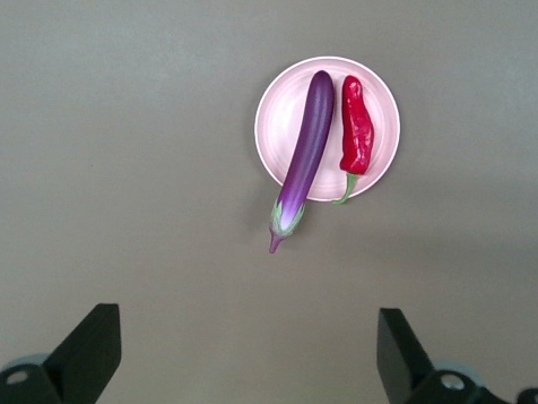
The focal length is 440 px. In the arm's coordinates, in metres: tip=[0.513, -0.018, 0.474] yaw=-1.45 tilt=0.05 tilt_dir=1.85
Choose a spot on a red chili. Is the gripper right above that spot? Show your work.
Red chili: at (357, 143)
Going straight down, the gripper lands at: (284, 184)
Offset right in the picture ≈ 0.099 m
Offset up in the picture ≈ 0.051 m
Picture right, in the arm's axes = (cos(yaw), sin(yaw)) = (cos(-1.45), sin(-1.45)) = (0.121, -0.993)
Picture up, in the arm's axes = (-sin(yaw), cos(yaw)) = (0.993, 0.121)
Move = offset right × picture right + offset up × picture up = 0.099 × (0.121, -0.993) + 0.051 × (0.993, 0.121) = (0.063, -0.092) m
Goal = tip + move = (0.513, -0.018) + (0.063, -0.092) = (0.576, -0.110) m
Length of the move = √(0.063² + (-0.092)²) = 0.112 m
Lined up (within 0.02 m)? 0.112 ≥ 0.02, so no
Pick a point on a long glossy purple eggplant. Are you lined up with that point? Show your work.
Long glossy purple eggplant: at (287, 213)
Going straight down, the gripper lands at: (284, 184)
Offset right in the picture ≈ 0.004 m
Offset up in the picture ≈ -0.036 m
Picture right, in the arm's axes = (cos(yaw), sin(yaw)) = (cos(-1.45), sin(-1.45)) = (0.121, -0.993)
Picture up, in the arm's axes = (-sin(yaw), cos(yaw)) = (0.993, 0.121)
Move = offset right × picture right + offset up × picture up = 0.004 × (0.121, -0.993) + (-0.036) × (0.993, 0.121) = (-0.035, -0.008) m
Goal = tip + move = (0.513, -0.018) + (-0.035, -0.008) = (0.478, -0.026) m
Length of the move = √((-0.035)² + (-0.008)²) = 0.036 m
Lined up (within 0.02 m)? 0.036 ≥ 0.02, so no
